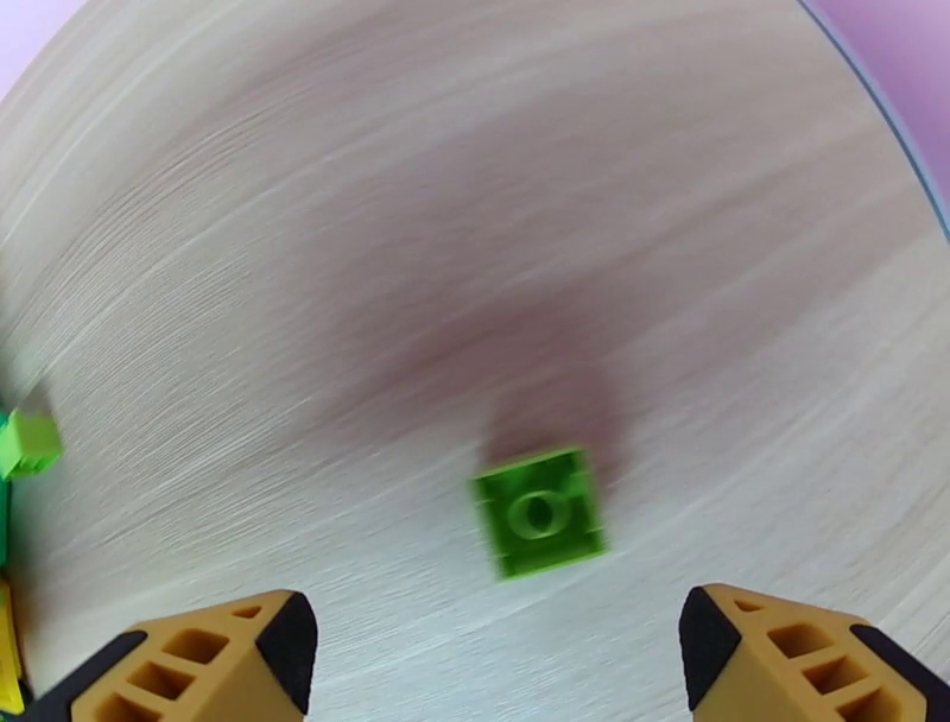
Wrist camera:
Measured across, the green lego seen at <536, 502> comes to 0.030 meters.
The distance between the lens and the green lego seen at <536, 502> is 0.133 meters.
